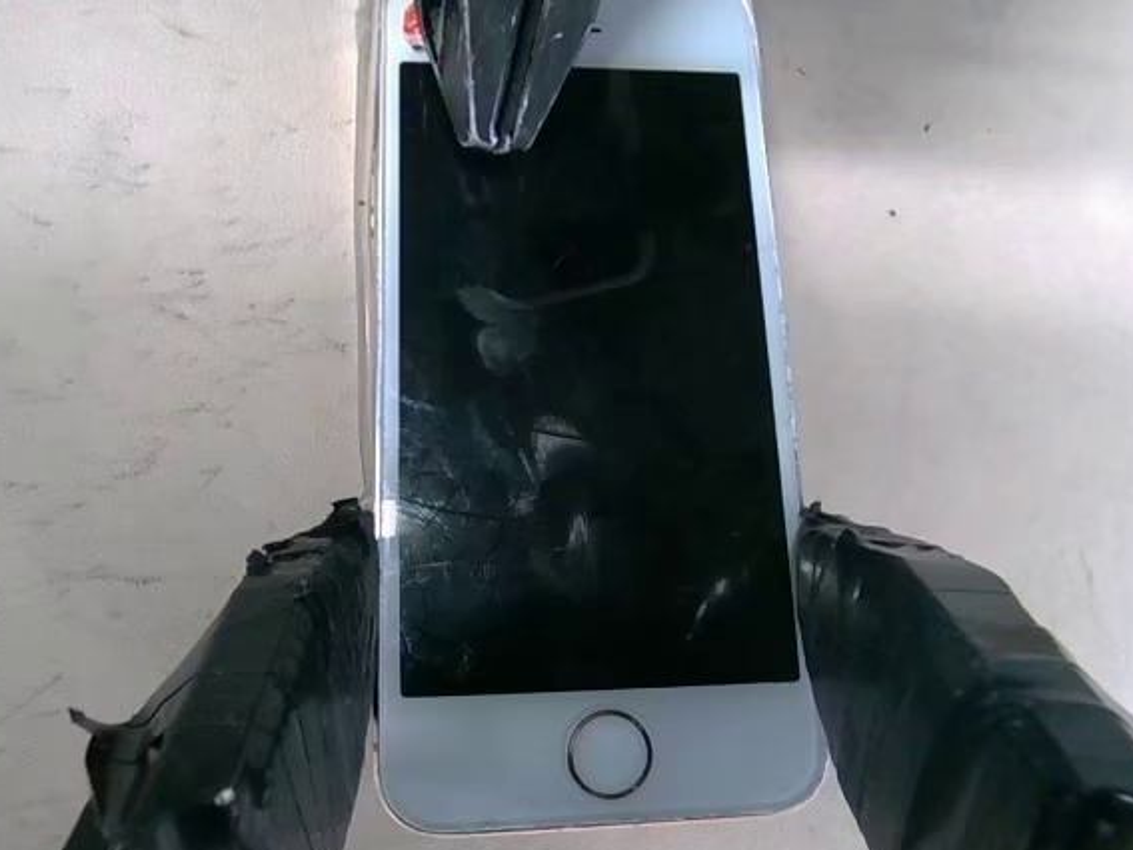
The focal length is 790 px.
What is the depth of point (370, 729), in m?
0.094
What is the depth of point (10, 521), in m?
0.102
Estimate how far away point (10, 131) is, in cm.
11.0
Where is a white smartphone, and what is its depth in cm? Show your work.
Pixel: (582, 459)
Edges: (369, 418), (788, 402)
Size in the image = sqrt((788 - 369)^2 + (418 - 402)^2) = 419 px
Real size: about 5.5 cm
Distance from the camera = focal length * real size / size in the image = 790 * 5.5 / 419 = 10.4 cm
